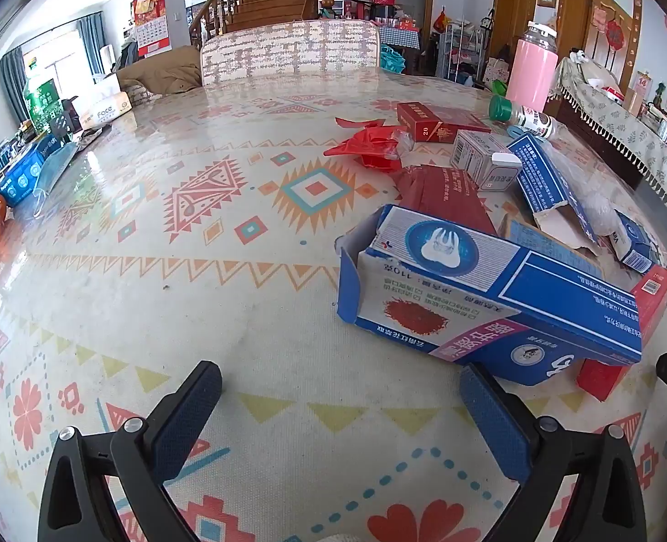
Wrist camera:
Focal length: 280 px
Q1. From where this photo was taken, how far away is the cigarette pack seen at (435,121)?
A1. 9.0 inches

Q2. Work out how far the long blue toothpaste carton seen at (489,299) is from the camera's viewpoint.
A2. 3.0 inches

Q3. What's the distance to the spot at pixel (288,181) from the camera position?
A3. 7.9 inches

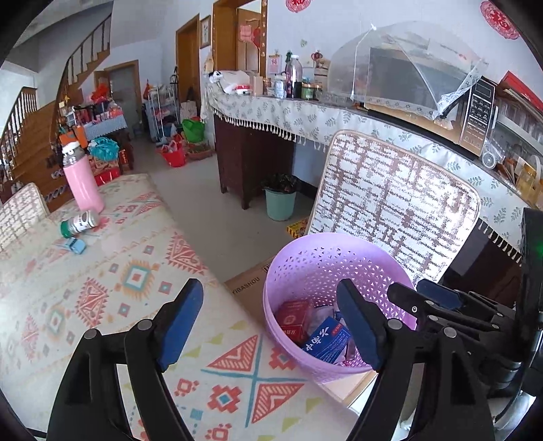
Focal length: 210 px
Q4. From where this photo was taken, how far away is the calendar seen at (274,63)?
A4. 54.9 inches

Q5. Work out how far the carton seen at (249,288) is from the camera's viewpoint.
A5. 20.5 inches

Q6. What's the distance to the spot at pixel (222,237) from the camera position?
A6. 55.9 inches

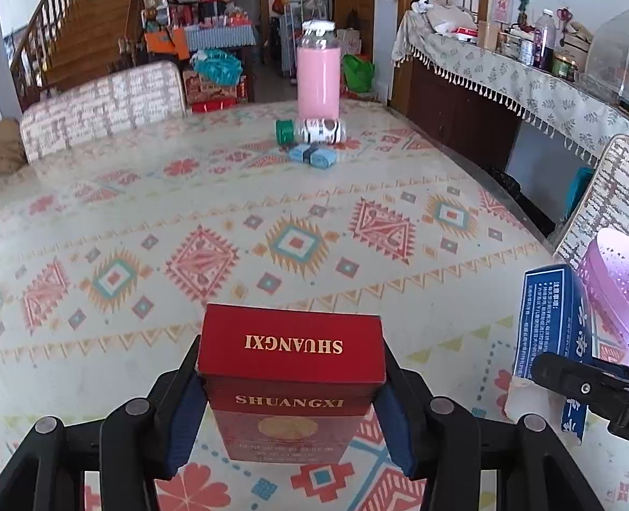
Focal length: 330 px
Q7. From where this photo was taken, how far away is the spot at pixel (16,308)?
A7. 9.5 inches

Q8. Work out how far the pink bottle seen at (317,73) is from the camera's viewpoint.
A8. 17.6 inches

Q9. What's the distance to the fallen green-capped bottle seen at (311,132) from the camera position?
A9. 17.9 inches

